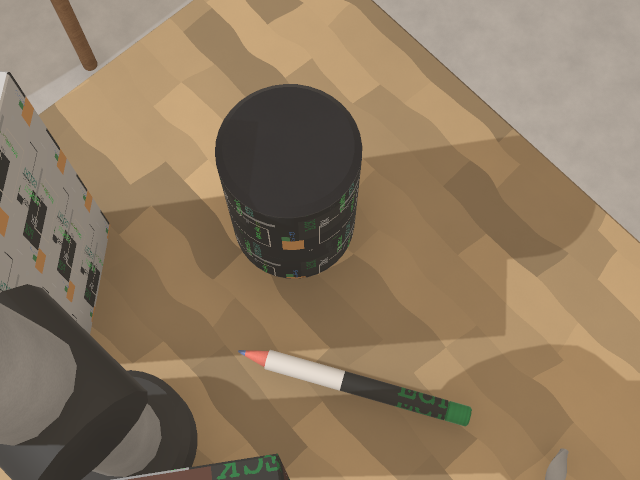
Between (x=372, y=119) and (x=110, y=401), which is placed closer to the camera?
(x=110, y=401)

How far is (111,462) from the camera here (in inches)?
15.27

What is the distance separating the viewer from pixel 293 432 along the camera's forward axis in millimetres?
483

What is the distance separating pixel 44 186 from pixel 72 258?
0.062m

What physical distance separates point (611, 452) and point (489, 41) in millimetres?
1297

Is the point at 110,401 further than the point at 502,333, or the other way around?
the point at 502,333

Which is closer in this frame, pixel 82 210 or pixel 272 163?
pixel 272 163

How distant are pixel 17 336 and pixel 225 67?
0.349 metres

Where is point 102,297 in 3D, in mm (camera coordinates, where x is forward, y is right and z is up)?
(509, -131, -35)

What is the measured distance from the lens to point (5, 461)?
29.2 centimetres

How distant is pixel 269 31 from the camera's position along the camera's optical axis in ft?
1.876

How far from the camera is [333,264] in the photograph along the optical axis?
1.680 ft

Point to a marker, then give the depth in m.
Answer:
[361,386], 0.480 m

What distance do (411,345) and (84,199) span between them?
0.205 m

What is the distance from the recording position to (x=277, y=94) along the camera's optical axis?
1.415 ft

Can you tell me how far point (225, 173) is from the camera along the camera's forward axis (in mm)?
418

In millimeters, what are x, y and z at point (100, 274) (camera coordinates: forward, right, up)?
(512, -132, -21)

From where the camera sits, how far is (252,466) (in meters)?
0.284
